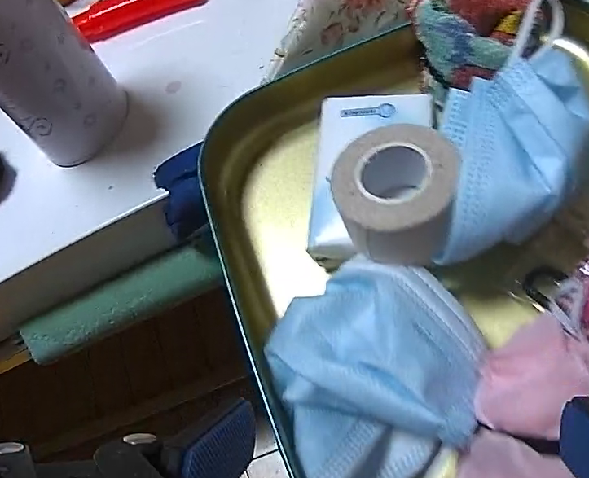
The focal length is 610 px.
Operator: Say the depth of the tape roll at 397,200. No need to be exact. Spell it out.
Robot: one hundred ninety-eight millimetres
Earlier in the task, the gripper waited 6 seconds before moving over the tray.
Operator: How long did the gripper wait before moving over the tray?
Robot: 6 seconds
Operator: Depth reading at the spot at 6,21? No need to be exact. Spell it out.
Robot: two hundred fifty-one millimetres
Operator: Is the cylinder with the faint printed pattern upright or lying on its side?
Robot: Upright
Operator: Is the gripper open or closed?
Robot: Open
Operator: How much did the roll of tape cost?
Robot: The photo doesn't show what the tape cost, so I can't tell.
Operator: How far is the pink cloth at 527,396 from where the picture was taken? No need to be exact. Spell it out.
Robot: one hundred sixty-nine millimetres
